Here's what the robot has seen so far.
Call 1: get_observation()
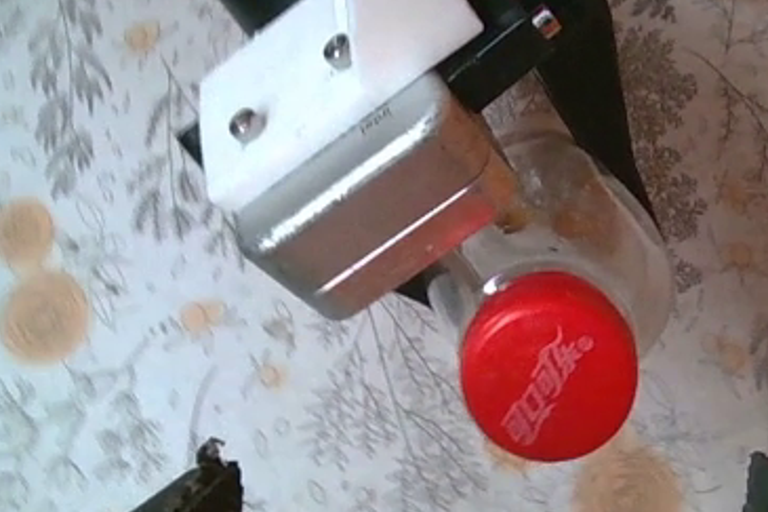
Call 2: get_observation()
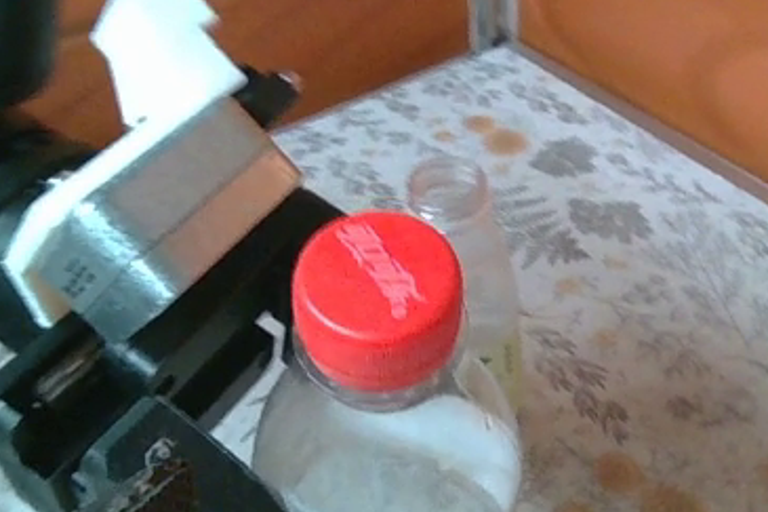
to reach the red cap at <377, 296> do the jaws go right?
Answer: no
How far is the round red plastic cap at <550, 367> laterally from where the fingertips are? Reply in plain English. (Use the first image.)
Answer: Probably 0.9 centimeters to the right.
